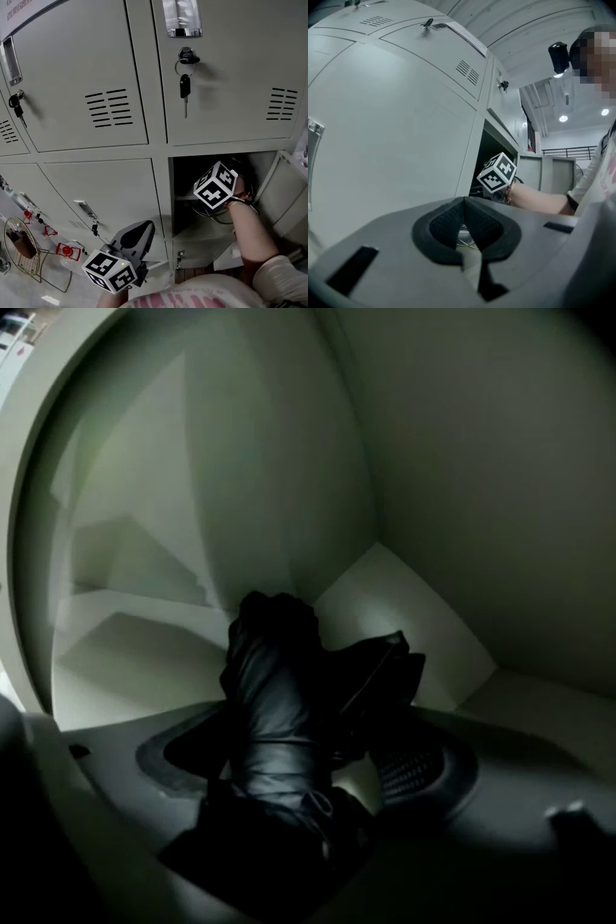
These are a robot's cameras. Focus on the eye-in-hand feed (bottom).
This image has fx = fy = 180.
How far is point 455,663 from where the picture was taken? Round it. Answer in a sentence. I'd say 10 inches.
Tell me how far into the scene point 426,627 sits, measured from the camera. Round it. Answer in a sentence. It's about 10 inches away.
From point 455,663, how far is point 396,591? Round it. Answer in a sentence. The distance is about 6 inches.
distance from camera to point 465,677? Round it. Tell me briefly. Somewhere near 9 inches.
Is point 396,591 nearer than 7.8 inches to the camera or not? no
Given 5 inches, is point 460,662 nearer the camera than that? no
